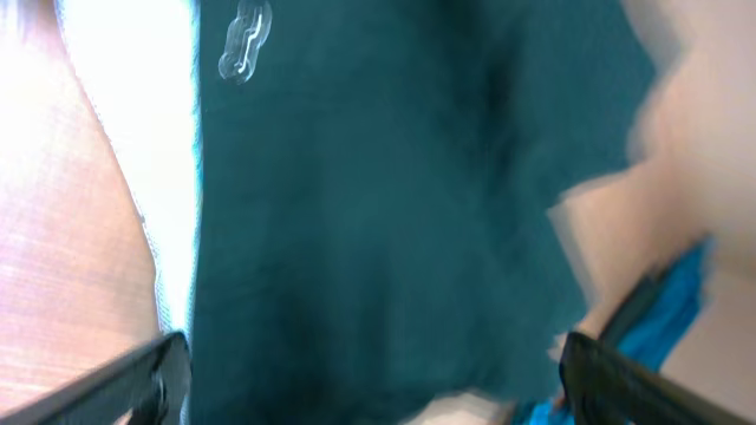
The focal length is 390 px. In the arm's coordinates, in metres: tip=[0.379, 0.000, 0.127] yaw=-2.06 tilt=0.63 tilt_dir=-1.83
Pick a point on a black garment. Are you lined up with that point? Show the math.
Black garment: at (427, 111)
Where the gripper would land if lowered vertically: (224, 206)
Gap right in the picture ≈ 0.143 m
Gap up in the picture ≈ 0.046 m
Picture right, in the arm's axes = (cos(yaw), sin(yaw)) = (cos(-2.06), sin(-2.06)) = (-0.470, -0.883)
Picture up, in the arm's axes = (-sin(yaw), cos(yaw)) = (0.883, -0.470)
Move = gap right × picture right + gap up × picture up = 0.143 × (-0.470, -0.883) + 0.046 × (0.883, -0.470) = (-0.027, -0.148) m
New position = tip + move = (0.379, 0.000) + (-0.027, -0.148) = (0.352, -0.148) m
Distance to move = √((-0.027)² + (-0.148)²) = 0.150 m
Lined up (within 0.02 m)? 0.150 ≥ 0.02, so no
